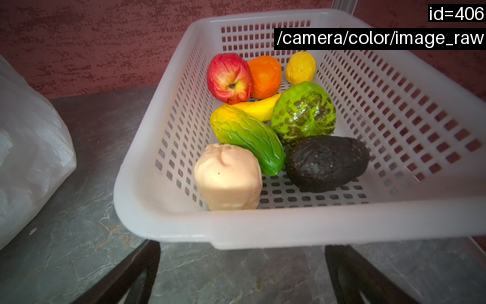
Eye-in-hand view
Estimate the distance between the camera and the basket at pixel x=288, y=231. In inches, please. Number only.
3
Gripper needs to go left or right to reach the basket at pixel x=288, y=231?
right
